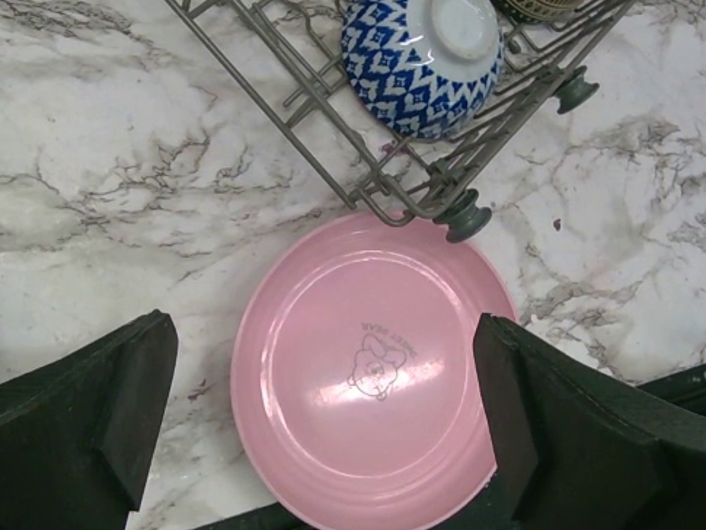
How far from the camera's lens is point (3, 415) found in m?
0.081

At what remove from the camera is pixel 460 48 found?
344mm

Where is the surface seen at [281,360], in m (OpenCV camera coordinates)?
(-0.044, 0.059, 0.353)

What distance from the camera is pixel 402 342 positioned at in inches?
15.13

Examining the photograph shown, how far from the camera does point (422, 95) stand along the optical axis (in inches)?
13.98

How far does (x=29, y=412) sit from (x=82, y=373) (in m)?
0.017

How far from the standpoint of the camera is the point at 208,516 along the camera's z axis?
33.1cm

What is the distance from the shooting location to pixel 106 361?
0.108 m

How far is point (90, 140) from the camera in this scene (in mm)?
319

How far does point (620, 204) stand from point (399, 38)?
0.817 ft

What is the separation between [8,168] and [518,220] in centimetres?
33.7

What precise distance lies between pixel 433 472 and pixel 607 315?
0.198m

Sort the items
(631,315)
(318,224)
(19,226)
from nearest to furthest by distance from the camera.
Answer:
(19,226)
(318,224)
(631,315)

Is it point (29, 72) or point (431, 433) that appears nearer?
point (29, 72)

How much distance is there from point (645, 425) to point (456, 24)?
318 millimetres

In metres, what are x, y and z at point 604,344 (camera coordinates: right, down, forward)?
(0.201, 0.063, 0.455)

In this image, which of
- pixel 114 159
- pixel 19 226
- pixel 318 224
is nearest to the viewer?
pixel 19 226

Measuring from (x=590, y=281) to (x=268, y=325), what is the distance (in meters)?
0.262

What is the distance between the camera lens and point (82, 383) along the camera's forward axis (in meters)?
0.098

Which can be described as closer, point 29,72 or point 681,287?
point 29,72

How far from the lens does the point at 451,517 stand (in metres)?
0.393

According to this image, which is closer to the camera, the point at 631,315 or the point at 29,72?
the point at 29,72

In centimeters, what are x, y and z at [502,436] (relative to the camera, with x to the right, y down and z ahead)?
(3.3, 3.8, 12.6)
